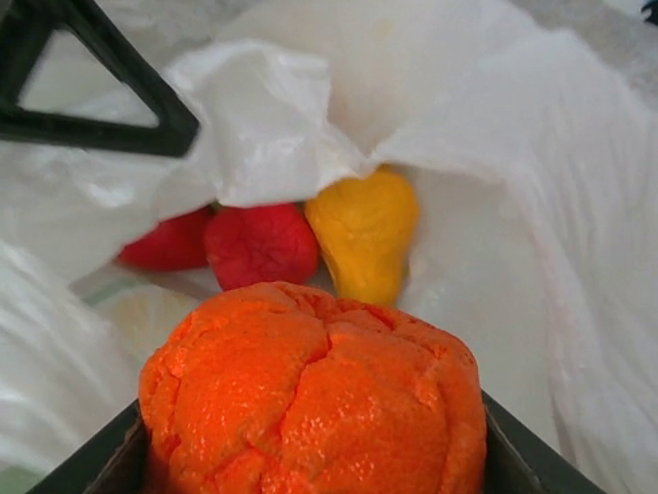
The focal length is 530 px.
Q: Is the spot at pixel x=651, y=12 nearer the camera than the yellow fruit at x=367, y=230 is?
A: no
Q: Say how far the orange fruit at x=312, y=419 is from the yellow fruit at x=367, y=230. Don't use digits.
A: twenty-one centimetres
Q: Which is closest to the camera between the orange fruit at x=312, y=419 and the spot at pixel x=514, y=336?
A: the orange fruit at x=312, y=419
Q: How far is the spot at pixel x=484, y=408 to the spot at pixel x=196, y=144? Don't use digits.
A: fifteen centimetres
Q: What's the distance from my viewpoint to the spot at pixel x=106, y=128? Don't use digits.
A: seventeen centimetres
Q: which one closer to camera, the spot at pixel x=484, y=408 or the spot at pixel x=418, y=286?
A: the spot at pixel x=484, y=408
